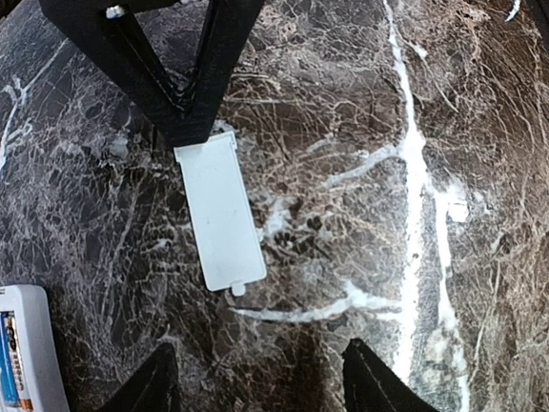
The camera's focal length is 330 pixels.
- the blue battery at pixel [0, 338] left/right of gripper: left
